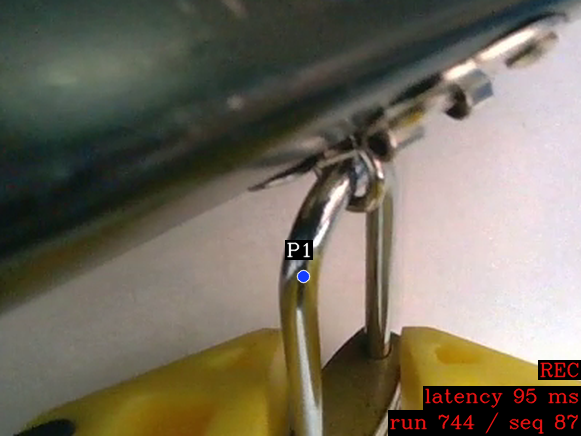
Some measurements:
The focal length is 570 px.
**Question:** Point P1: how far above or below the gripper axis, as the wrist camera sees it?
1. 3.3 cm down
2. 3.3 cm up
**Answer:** 2.

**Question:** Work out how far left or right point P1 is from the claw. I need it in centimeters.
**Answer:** 0.5 cm left

